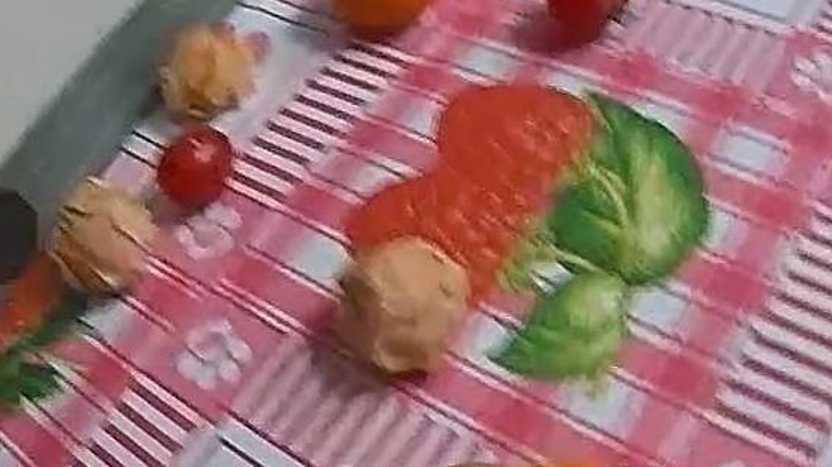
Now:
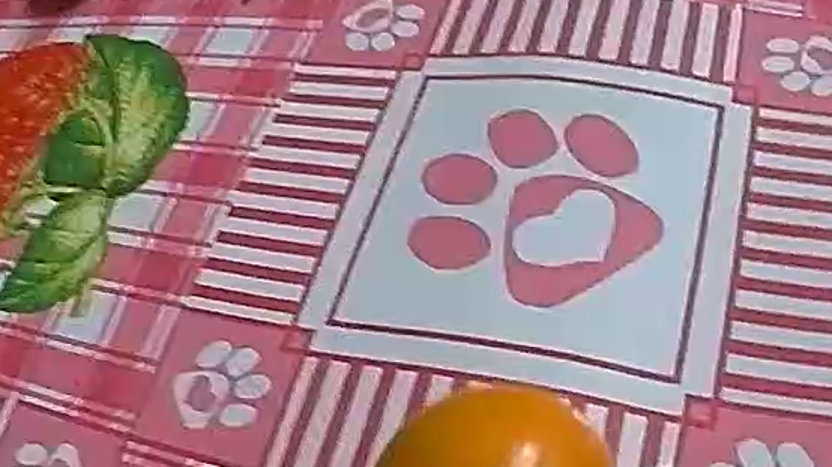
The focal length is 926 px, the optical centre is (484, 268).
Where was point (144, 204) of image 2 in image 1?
[665, 303]
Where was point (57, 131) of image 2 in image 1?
[564, 191]
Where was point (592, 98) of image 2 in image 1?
out of view
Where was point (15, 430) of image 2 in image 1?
out of view
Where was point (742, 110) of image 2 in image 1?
out of view
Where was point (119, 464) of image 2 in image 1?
out of view
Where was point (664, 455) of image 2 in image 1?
out of view
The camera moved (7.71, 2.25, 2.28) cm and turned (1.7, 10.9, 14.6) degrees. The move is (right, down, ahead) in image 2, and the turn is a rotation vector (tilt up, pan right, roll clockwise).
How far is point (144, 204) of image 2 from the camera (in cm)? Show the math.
In image 1: (665, 303)
Lens distortion: too large to triangulate
Depth by eye ≈ 19.1 cm
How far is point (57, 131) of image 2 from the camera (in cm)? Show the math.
In image 1: (564, 191)
Lens distortion: too large to triangulate
Depth by eye ≈ 21.0 cm
